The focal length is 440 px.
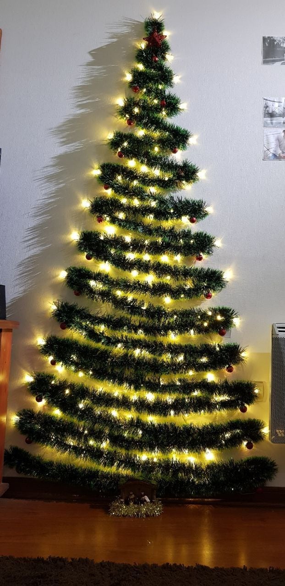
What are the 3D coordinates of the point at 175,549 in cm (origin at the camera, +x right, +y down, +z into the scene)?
(13, 101, 174)

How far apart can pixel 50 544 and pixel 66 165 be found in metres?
1.81

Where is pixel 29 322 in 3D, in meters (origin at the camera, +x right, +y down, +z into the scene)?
(-0.61, 0.16, 2.37)

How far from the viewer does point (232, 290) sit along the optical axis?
235cm

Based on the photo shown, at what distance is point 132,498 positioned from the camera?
6.77ft

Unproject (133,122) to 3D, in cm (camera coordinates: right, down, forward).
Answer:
(-5, -91, 235)

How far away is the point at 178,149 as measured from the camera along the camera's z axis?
2357 millimetres

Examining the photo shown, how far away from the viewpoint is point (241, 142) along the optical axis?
2.38 m

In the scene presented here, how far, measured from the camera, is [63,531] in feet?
6.11

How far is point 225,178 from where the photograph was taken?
2.38 m

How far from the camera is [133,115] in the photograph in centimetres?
235

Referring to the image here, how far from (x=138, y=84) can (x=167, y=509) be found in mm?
2172

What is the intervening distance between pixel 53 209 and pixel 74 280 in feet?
1.37

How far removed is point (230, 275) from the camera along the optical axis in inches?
92.7

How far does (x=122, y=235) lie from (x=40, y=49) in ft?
3.72

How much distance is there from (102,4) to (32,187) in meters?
1.07

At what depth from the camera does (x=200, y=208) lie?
234 cm

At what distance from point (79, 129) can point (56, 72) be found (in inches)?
13.6
